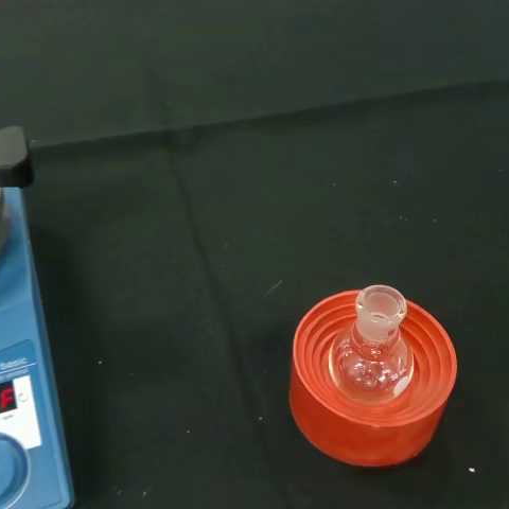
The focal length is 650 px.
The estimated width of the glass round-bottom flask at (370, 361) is 0.044 m.
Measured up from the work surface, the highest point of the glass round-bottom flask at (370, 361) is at 0.096 m.
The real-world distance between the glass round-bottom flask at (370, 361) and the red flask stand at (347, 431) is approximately 0.040 m.
